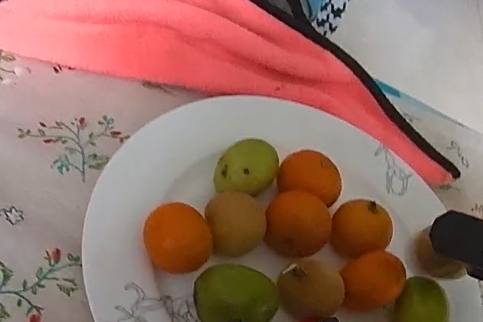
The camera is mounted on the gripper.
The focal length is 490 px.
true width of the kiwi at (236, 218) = 0.025 m.
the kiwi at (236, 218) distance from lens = 0.208 m.
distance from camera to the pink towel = 0.265 m.
